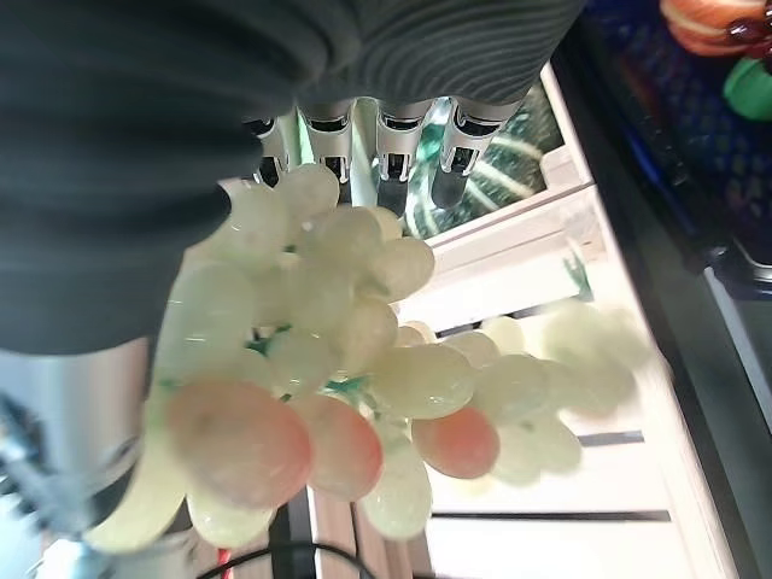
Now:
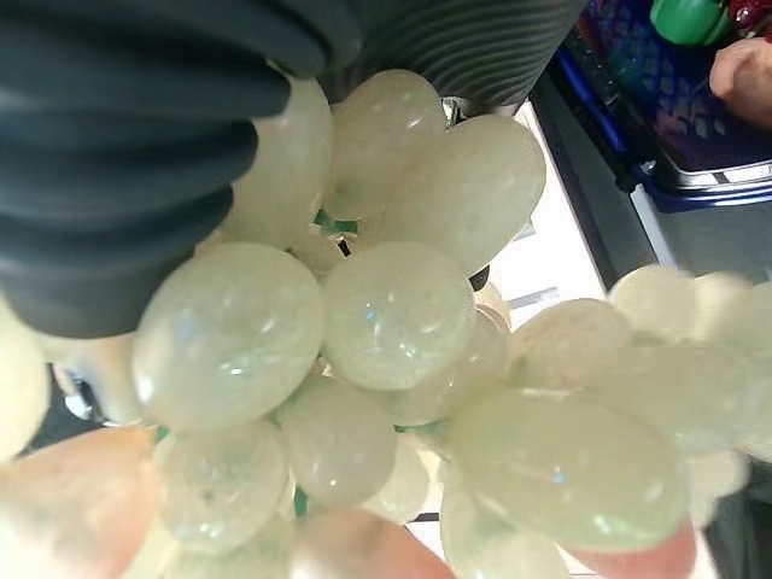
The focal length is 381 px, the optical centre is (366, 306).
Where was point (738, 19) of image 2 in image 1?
out of view
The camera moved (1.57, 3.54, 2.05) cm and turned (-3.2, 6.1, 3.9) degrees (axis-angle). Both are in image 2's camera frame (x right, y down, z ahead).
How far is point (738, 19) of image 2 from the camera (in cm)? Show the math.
Match in image 1: out of view, so can't triangulate
Depth ≈ 36.5 cm
